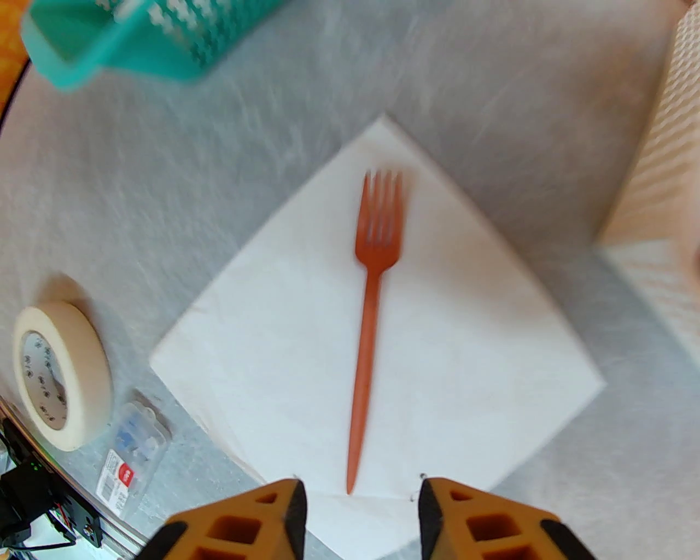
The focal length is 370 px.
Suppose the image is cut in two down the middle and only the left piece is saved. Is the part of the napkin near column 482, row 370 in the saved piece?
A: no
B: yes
A
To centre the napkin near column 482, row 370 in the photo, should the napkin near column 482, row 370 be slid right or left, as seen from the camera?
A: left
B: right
A
